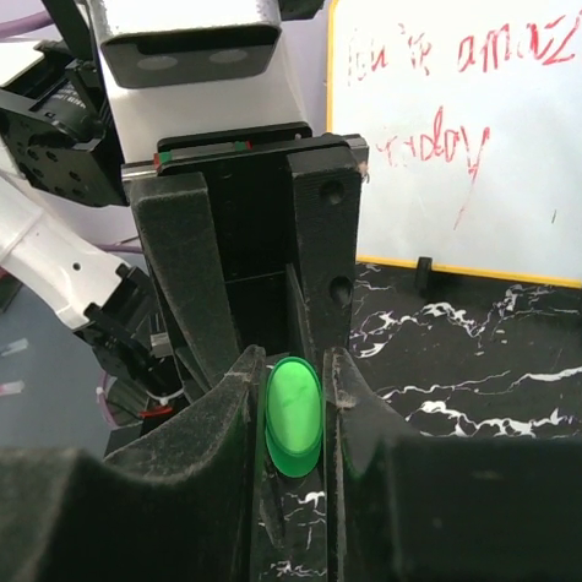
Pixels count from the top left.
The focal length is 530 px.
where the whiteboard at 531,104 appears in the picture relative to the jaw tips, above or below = above
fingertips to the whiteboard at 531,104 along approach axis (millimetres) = 316
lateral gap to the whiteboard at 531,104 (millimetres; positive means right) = 183
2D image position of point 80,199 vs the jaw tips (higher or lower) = higher
